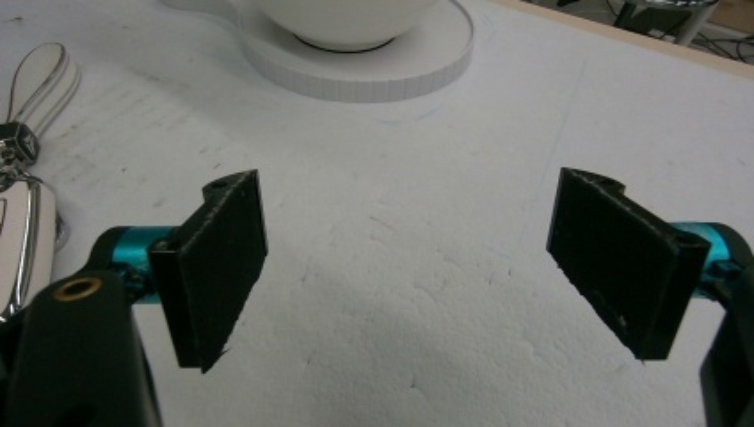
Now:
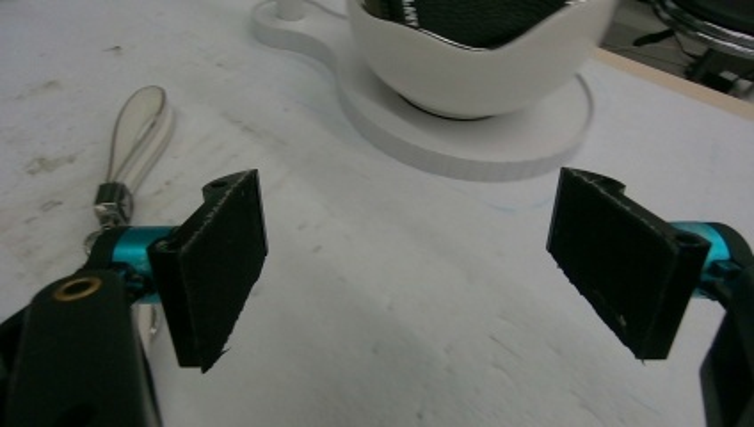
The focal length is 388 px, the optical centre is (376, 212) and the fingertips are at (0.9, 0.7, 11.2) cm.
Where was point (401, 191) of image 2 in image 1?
[298, 116]
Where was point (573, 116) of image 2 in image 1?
[456, 37]
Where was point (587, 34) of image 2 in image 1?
out of view
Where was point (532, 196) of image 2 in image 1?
[415, 109]
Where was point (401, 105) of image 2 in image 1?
[298, 46]
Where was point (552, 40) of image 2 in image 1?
out of view
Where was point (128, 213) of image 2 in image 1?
[33, 151]
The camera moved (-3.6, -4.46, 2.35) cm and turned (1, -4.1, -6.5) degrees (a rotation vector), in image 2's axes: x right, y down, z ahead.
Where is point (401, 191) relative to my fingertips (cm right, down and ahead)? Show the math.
In image 1: (298, 116)
Lens distortion: small
With the camera's turn undone = (298, 116) rotated by (-1, 4.1, 6.5) degrees = (337, 118)
Parallax in y = 118 − 191 = -73 px
Pixels from centre = 118 − 212 = -94 px
Depth = (focal length × move down − pixels from centre × move ahead) / parallax = (388 × (-4.46) − (-94) × 2.35) / (-73) = (-1730.48 − (-220.9)) / (-73) = -1509.58 / (-73) = 20.7 cm
Right of the camera = (x − centre x) × depth / focal length = (401 − 376) × 20.7 / 388 = 1.3 cm
Down from the camera = (y − centre y) × depth / focal length = (191 − 212) × 20.7 / 388 = -1.1 cm
Offset = (right, down, depth) − fingertips = (1.3, -1.1, 20.7) − (0.9, 0.7, 11.2) = (0.4, -1.8, 9.5) cm
Between the fingers? no
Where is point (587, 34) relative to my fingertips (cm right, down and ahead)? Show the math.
In image 1: out of view, so can't triangulate
Estimated depth ≈ 17.3 cm
Right of the camera = (x − centre x) × depth / focal length = (587 − 376) × 17.3 / 388 = 9.4 cm
Down from the camera = (y − centre y) × depth / focal length = (34 − 212) × 17.3 / 388 = -7.9 cm
Offset = (right, down, depth) − fingertips = (9.4, -7.9, 17.3) − (0.9, 0.7, 11.2) = (8.5, -8.6, 6.1) cm
Between the fingers? no
